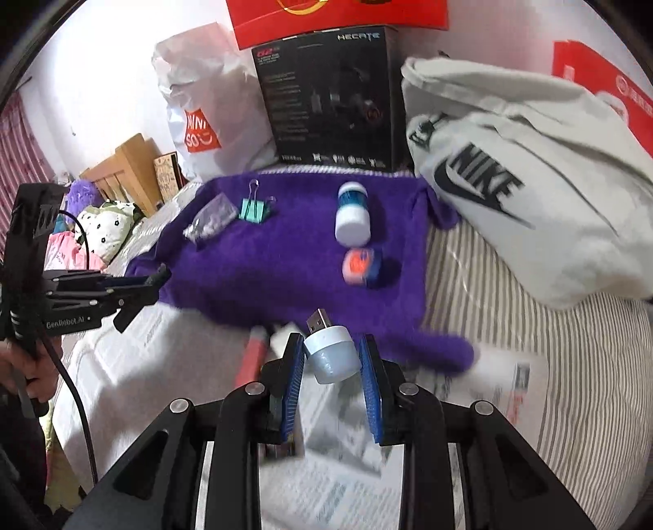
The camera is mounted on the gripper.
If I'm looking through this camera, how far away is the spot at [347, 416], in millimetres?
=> 165 millimetres
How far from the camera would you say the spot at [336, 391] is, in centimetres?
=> 17.8 centimetres
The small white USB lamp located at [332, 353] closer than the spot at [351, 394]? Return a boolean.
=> true
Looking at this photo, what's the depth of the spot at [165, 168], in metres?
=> 0.676 metres
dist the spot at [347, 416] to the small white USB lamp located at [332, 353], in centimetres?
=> 9.2 centimetres
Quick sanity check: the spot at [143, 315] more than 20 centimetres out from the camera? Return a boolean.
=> true
